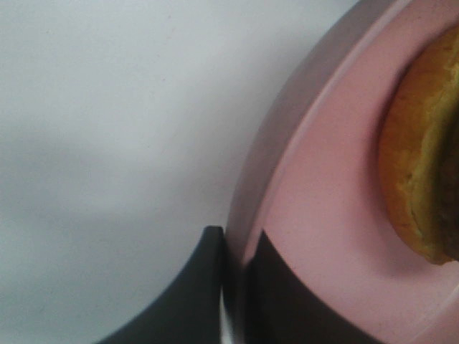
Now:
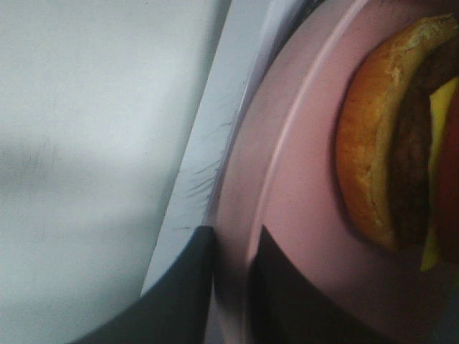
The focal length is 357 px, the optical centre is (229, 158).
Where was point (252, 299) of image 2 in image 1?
on the gripper
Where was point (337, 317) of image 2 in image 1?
on the gripper
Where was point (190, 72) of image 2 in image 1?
out of view
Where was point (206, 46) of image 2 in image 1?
out of view
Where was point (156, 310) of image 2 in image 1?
on the gripper
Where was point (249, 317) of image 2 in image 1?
on the gripper
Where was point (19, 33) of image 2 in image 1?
out of view
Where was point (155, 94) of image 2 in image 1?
out of view
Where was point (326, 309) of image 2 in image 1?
on the gripper
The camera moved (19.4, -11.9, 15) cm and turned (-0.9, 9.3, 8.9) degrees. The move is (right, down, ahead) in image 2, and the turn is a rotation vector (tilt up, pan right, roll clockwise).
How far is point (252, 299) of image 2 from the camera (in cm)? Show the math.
Same point in image 1: it moves with the camera, so can't triangulate
Depth by eye ≈ 9.8 cm
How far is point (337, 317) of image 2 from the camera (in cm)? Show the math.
Same point in image 1: it moves with the camera, so can't triangulate
Depth by eye ≈ 6.8 cm
